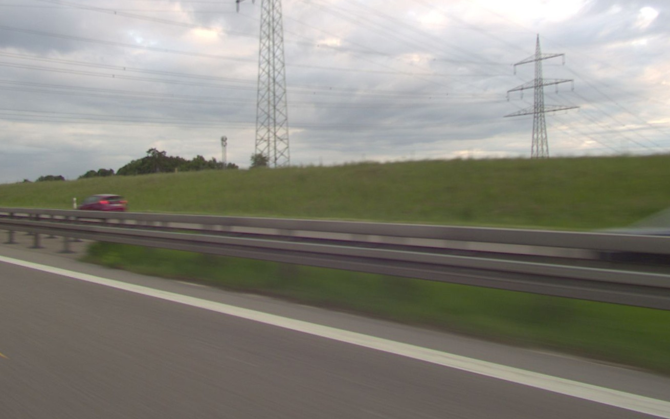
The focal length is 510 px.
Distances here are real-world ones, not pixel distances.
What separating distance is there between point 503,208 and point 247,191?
70.9 ft

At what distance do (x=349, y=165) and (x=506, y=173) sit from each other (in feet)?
49.7

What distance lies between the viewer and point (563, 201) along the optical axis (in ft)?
81.4

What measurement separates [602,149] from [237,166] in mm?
36202

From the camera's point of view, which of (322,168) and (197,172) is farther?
(197,172)

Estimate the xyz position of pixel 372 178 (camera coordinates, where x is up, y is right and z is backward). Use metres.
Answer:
(2.14, 2.61, -36.02)

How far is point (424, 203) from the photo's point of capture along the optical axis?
28.1m

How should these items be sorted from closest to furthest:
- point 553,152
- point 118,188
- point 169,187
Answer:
1. point 553,152
2. point 169,187
3. point 118,188

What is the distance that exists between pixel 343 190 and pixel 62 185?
50.6 m

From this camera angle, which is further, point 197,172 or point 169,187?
point 197,172

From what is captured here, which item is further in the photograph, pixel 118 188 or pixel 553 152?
pixel 118 188

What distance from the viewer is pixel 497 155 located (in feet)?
117

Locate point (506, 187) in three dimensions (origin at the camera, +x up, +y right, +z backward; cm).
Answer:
(117, 924, -2775)

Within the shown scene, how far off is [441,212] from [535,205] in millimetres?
4570

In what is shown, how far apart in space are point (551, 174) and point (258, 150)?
2067 inches

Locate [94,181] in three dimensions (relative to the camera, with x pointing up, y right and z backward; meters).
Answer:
(3.58, -32.07, -66.92)

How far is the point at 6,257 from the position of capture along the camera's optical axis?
11.5m

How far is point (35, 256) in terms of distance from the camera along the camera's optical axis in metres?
11.8

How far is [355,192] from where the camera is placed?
113 ft

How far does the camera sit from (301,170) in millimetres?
43655

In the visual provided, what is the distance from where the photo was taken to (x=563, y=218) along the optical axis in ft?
74.5

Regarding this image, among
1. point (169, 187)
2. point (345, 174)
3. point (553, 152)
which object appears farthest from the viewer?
point (169, 187)

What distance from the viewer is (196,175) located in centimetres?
5463
